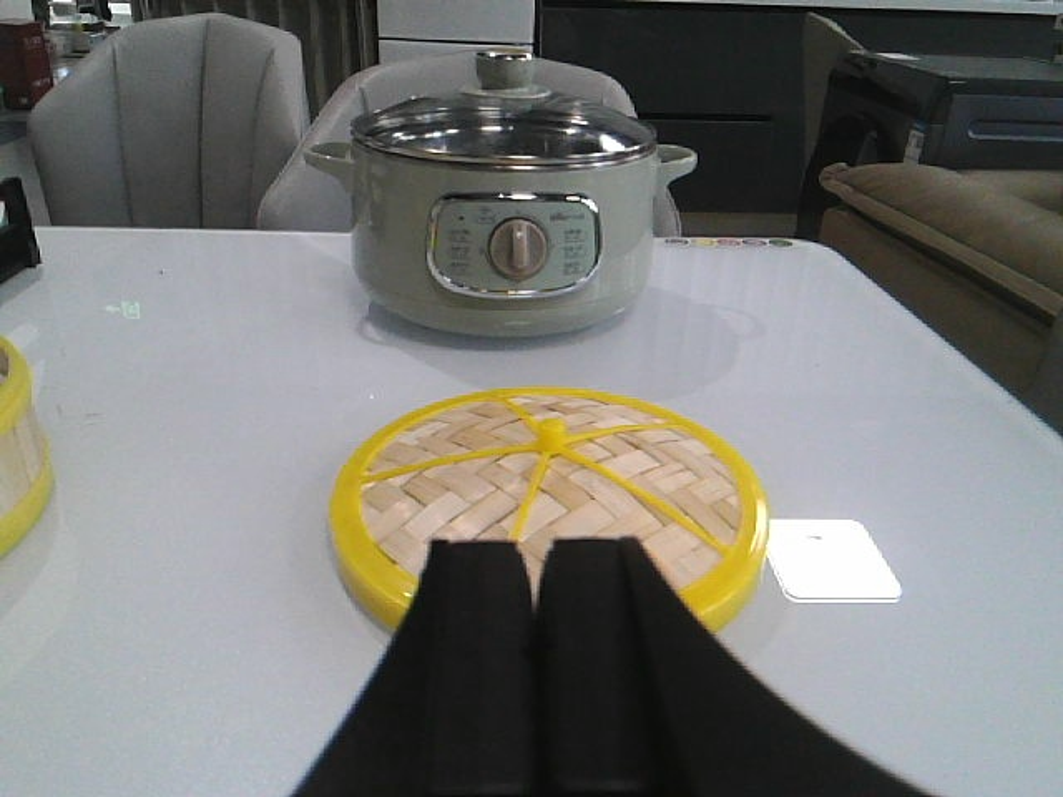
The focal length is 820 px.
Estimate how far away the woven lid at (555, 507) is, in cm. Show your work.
Actual span ≈ 21.5 cm
Endpoints: (331, 506), (764, 508)
Apparent span = √((764 - 331)² + (508 - 506)²) = 433 px
Depth = focal length · actual span / apparent span = 820 · 21.5 / 433 = 40.7 cm
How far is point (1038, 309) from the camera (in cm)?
109.4
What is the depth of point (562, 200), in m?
0.56
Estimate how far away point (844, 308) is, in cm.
72.0
